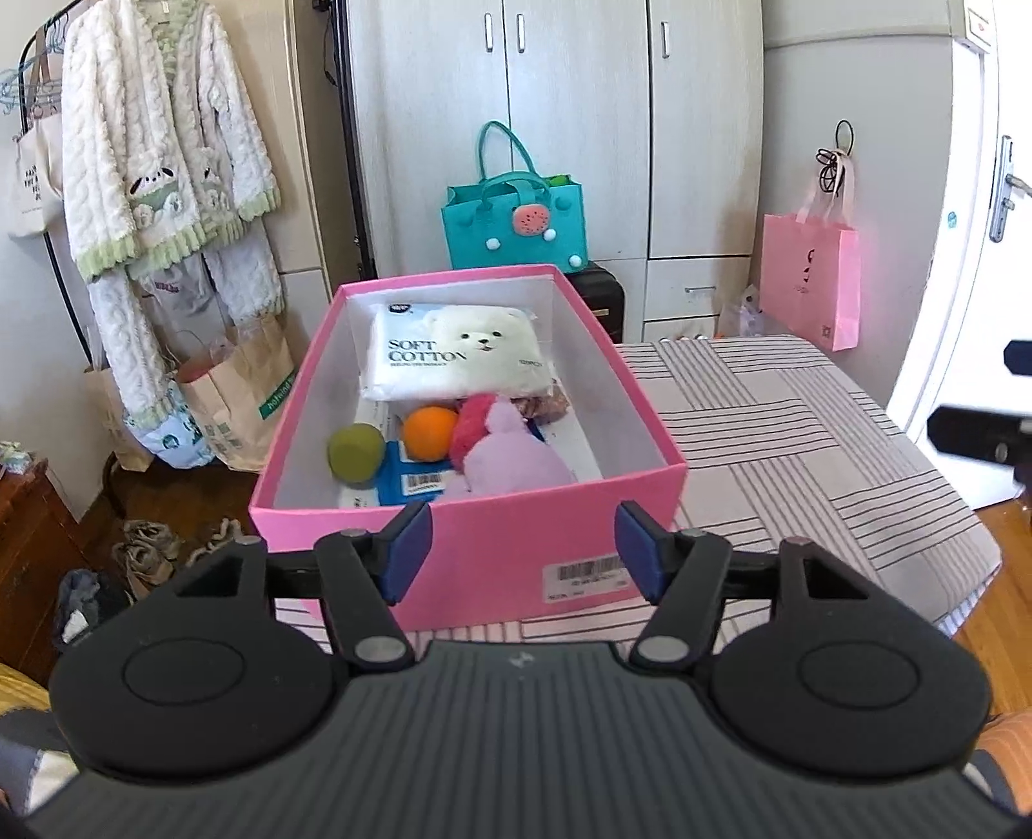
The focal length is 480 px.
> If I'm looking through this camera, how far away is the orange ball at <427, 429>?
13.2in.
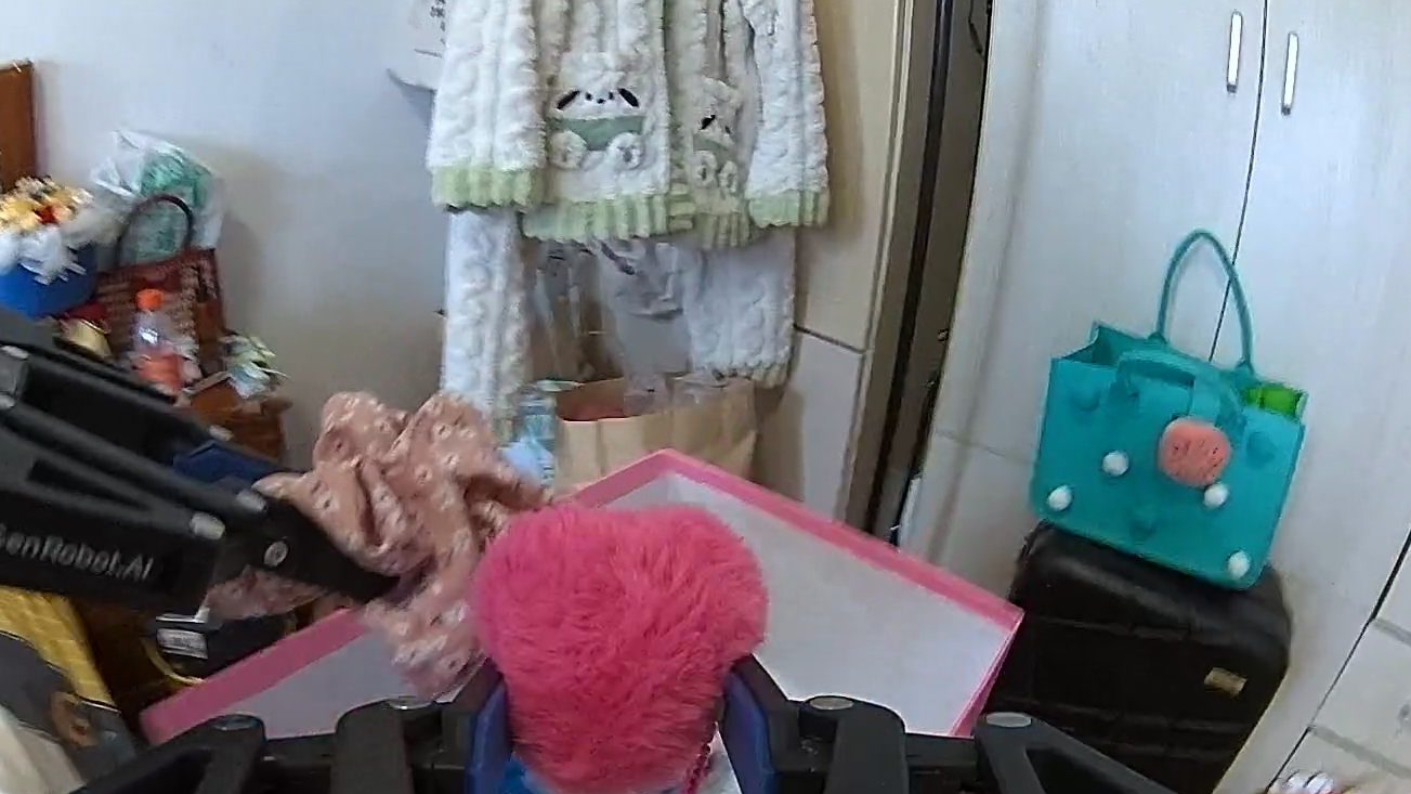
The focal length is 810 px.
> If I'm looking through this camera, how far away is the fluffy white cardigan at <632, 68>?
34.4in.
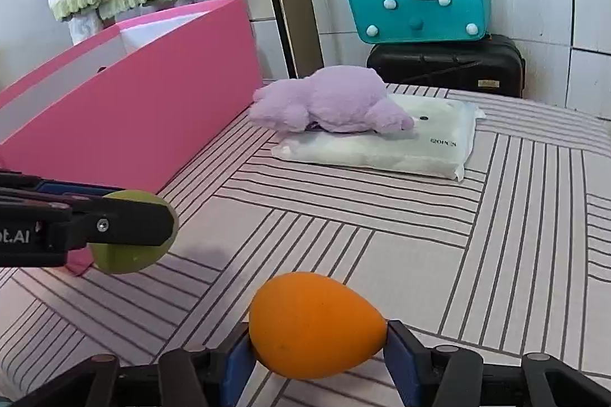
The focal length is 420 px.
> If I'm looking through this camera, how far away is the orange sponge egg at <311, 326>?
5.1in.
